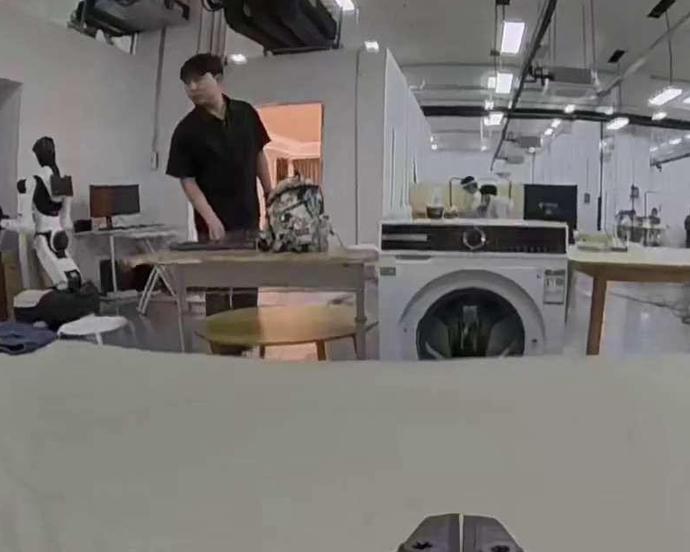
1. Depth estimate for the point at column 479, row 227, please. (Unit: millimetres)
1448
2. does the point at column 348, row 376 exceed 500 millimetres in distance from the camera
yes
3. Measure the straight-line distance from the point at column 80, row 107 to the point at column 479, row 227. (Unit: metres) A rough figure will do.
5.46
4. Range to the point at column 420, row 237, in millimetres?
1494
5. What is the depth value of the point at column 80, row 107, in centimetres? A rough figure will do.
520
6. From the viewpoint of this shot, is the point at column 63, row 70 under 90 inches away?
no
